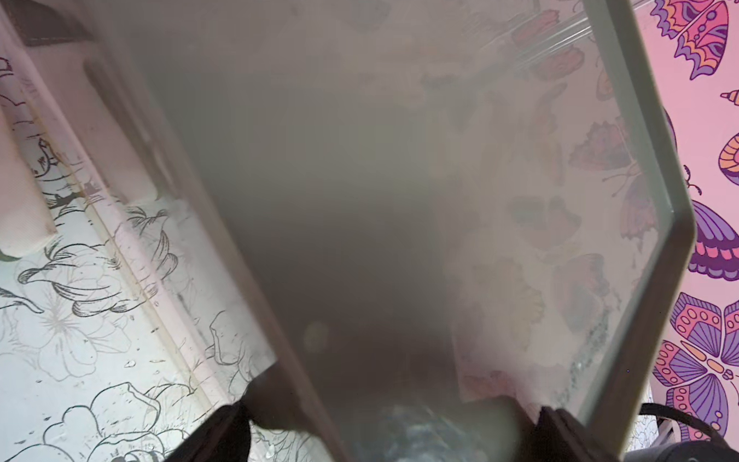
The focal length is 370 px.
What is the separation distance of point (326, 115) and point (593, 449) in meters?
0.087

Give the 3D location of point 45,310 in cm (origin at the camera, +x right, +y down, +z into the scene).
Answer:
(-16.7, 3.8, 20.4)

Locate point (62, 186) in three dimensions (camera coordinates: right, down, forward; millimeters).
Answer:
(-165, -23, 211)

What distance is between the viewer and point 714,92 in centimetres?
55.1

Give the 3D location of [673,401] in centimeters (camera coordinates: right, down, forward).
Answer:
(55.0, 28.8, 63.5)

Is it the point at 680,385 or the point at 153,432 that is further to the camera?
the point at 680,385

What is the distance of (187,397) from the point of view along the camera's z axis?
0.234 m

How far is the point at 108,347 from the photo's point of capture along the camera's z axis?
8.53 inches

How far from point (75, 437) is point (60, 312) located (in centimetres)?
6.1

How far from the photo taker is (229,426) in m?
0.086

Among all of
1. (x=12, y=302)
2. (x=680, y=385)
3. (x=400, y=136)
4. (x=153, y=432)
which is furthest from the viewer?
(x=680, y=385)

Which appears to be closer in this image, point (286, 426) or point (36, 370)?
point (286, 426)

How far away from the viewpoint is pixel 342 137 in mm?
73

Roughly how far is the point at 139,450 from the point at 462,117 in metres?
0.243

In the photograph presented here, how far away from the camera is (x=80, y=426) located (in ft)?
0.680

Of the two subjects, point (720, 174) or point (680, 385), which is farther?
point (680, 385)

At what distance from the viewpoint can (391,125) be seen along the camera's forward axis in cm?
8.0

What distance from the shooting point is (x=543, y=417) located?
9.5 centimetres

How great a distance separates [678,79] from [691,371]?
1.556 ft

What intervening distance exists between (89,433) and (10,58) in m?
0.190

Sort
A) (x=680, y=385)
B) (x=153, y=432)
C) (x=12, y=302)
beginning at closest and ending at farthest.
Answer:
(x=12, y=302) → (x=153, y=432) → (x=680, y=385)

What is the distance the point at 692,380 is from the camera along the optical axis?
61.0 cm
